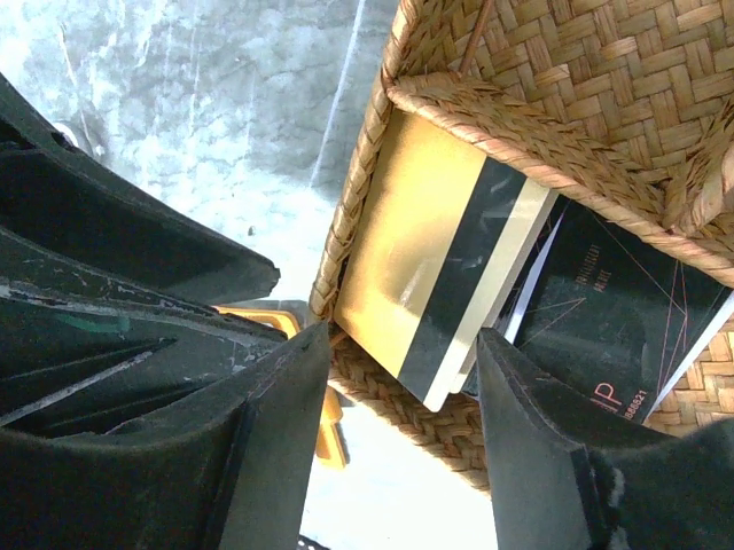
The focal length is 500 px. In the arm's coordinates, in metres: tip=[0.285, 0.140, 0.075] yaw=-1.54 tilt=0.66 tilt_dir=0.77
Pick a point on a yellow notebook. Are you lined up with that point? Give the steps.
Yellow notebook: at (455, 211)
Where the gripper would land if lowered vertically: (420, 317)
Offset right in the picture ~ 0.011 m
Offset up in the picture ~ 0.036 m
Picture right, in the arm's axes = (cos(yaw), sin(yaw)) = (cos(-1.54), sin(-1.54)) = (0.031, -1.000)
Picture up, in the arm's axes = (-sin(yaw), cos(yaw)) = (1.000, 0.031)
Move = offset right * picture right + offset up * picture up = 0.011 * (0.031, -1.000) + 0.036 * (1.000, 0.031) = (0.036, -0.010) m
Target = tip + move = (0.285, 0.140) + (0.036, -0.010) = (0.321, 0.130) m
Length of the move = sqrt(0.036**2 + (-0.010)**2) = 0.037 m
Lined up (within 0.02 m)? 0.037 >= 0.02, so no
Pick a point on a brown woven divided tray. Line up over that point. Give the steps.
Brown woven divided tray: at (699, 111)
Where the gripper would land if lowered vertically: (420, 317)
Offset right in the picture ~ 0.068 m
Offset up in the picture ~ 0.062 m
Picture right, in the arm's axes = (cos(yaw), sin(yaw)) = (cos(-1.54), sin(-1.54)) = (0.031, -1.000)
Picture up, in the arm's axes = (-sin(yaw), cos(yaw)) = (1.000, 0.031)
Move = offset right * picture right + offset up * picture up = 0.068 * (0.031, -1.000) + 0.062 * (1.000, 0.031) = (0.064, -0.066) m
Target = tip + move = (0.285, 0.140) + (0.064, -0.066) = (0.349, 0.074) m
Length of the move = sqrt(0.064**2 + (-0.066)**2) = 0.092 m
Lined up before moving (within 0.02 m)? 0.092 >= 0.02, so no
